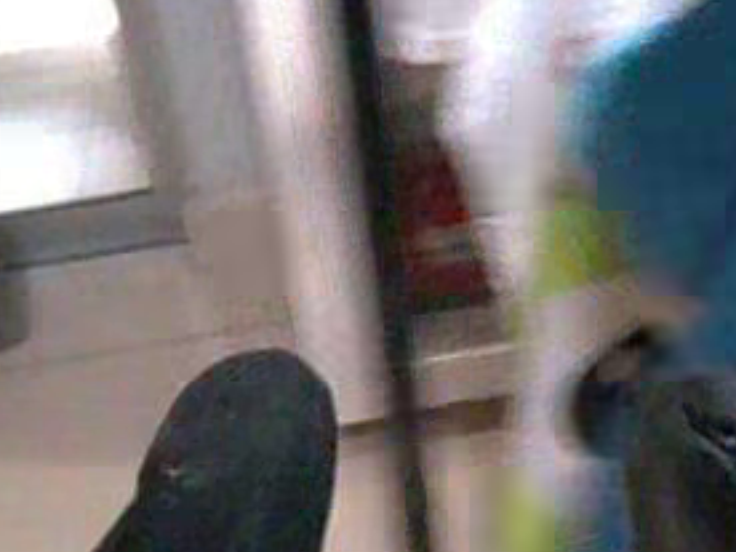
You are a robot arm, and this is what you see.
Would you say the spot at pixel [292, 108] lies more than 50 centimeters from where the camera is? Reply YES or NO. YES
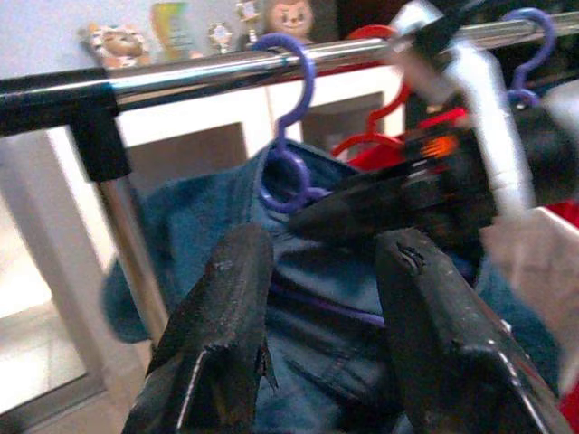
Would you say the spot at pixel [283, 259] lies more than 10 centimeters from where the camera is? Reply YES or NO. YES
